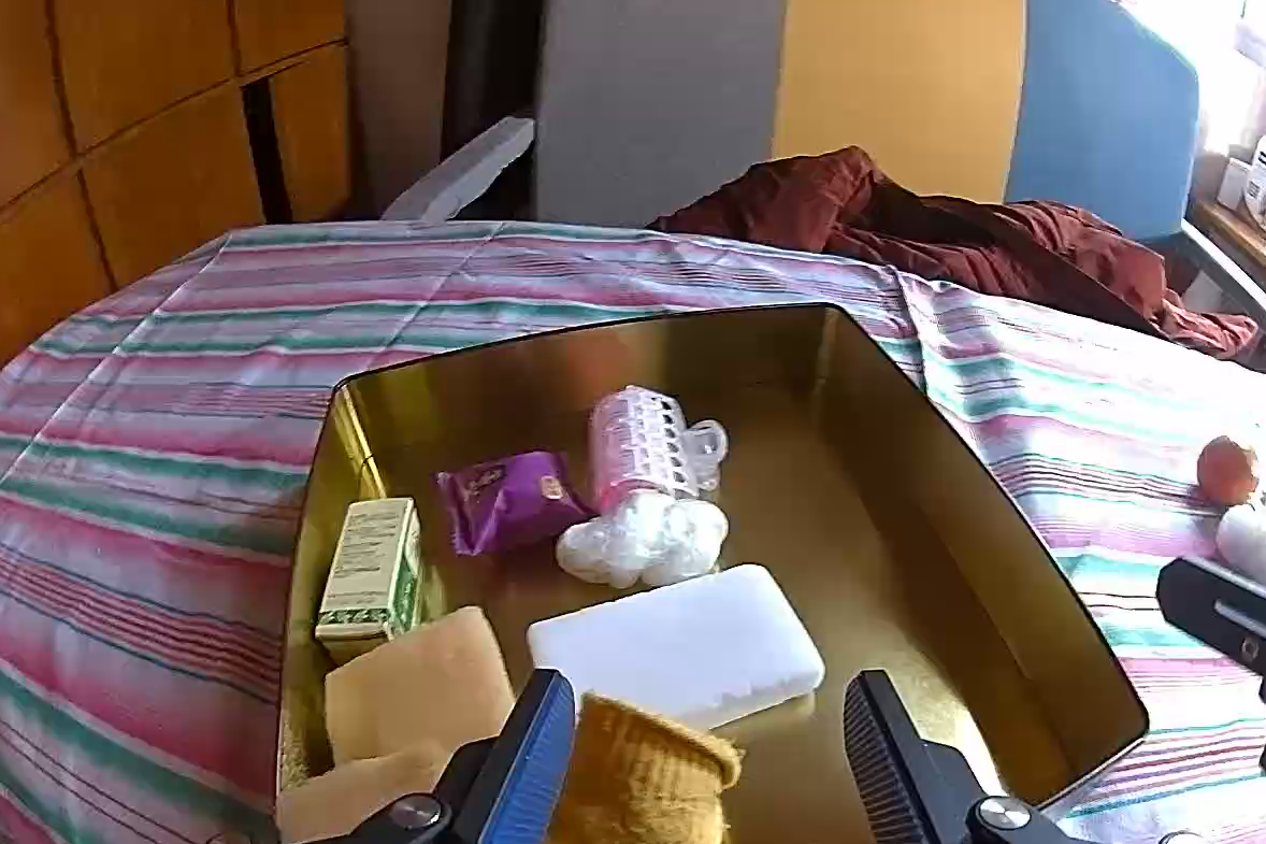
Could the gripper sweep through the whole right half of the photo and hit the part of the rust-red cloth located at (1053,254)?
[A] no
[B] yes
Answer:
[B] yes
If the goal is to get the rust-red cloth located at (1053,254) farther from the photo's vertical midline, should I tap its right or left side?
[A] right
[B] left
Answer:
[B] left
